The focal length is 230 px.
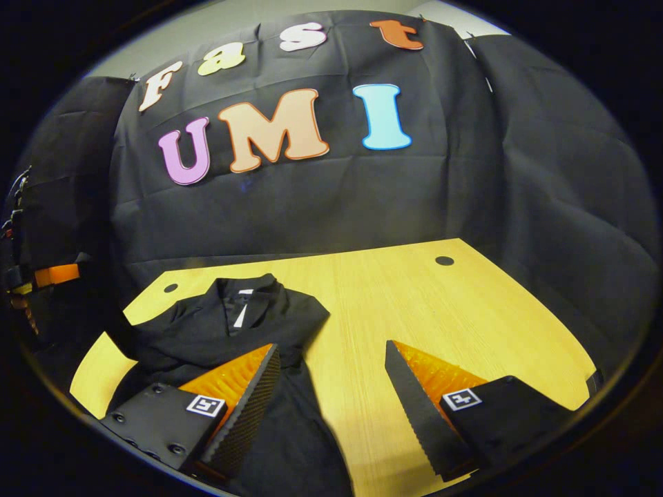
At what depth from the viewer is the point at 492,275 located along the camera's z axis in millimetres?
456

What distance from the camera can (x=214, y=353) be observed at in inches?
12.33

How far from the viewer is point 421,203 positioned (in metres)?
0.719

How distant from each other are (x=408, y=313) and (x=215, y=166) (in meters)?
0.829

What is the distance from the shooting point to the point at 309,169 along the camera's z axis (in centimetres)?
72.0

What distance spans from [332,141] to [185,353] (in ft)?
2.510

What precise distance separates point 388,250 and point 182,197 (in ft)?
2.706

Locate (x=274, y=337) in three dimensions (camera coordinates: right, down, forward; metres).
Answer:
(-0.092, 0.161, 0.333)

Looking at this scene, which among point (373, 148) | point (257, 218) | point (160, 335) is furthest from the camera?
point (257, 218)

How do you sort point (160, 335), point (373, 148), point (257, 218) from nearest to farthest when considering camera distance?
point (160, 335) → point (373, 148) → point (257, 218)

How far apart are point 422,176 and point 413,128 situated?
0.193 metres

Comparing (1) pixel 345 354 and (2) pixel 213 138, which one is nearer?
(1) pixel 345 354

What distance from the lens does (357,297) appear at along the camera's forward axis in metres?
0.472

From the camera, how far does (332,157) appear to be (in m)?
0.697

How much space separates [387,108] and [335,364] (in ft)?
2.652

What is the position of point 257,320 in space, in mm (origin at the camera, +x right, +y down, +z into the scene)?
(-145, 158, 408)

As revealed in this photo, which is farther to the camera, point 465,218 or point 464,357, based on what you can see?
point 465,218

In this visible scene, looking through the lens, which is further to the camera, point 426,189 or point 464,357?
point 426,189

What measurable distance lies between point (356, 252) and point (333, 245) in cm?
14.5

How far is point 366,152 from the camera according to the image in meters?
0.677

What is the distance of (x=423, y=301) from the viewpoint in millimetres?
420

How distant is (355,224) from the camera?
0.773 meters

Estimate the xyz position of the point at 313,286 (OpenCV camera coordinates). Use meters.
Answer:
(-0.043, 0.101, 0.537)
